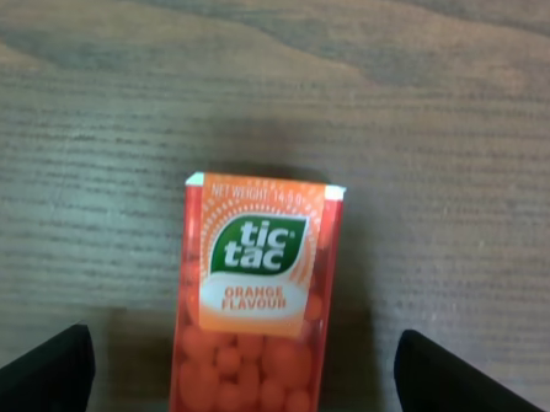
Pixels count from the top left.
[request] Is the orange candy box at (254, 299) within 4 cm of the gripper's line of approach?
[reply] yes
